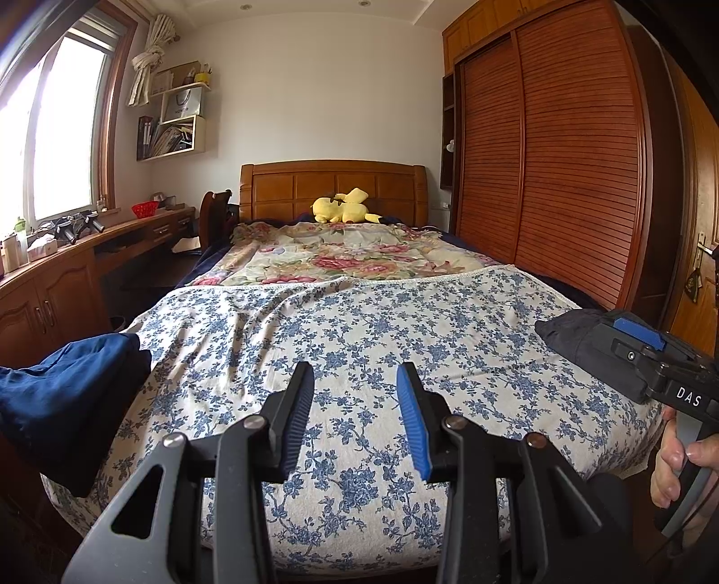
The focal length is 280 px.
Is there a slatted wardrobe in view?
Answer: yes
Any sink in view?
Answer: no
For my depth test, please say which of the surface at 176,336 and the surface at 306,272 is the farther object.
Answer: surface at 306,272
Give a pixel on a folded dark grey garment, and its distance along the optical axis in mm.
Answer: 566,335, 519 millimetres
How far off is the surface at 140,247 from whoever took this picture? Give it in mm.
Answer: 1197
